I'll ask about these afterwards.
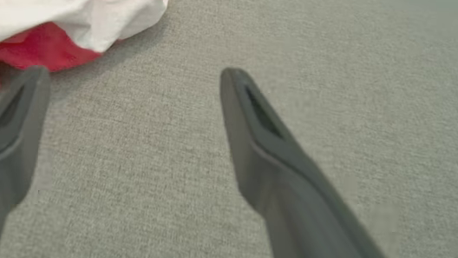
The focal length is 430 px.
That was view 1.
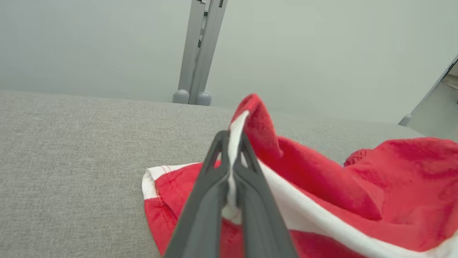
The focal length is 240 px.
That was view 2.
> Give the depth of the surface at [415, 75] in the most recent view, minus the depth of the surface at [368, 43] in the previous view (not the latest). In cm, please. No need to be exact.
52 cm.
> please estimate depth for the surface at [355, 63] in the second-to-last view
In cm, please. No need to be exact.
34 cm.
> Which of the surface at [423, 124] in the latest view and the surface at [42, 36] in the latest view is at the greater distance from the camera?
The surface at [423, 124] in the latest view.
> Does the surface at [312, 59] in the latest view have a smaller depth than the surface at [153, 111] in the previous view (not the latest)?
No.
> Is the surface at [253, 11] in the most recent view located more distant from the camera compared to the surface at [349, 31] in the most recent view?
No.
